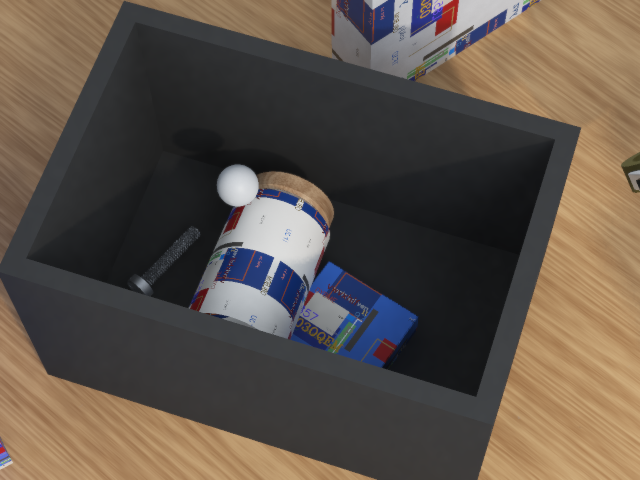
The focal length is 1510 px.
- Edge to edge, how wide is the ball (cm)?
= 2.7
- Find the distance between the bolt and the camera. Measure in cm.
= 105.1
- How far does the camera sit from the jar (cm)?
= 97.4
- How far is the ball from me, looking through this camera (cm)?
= 98.5
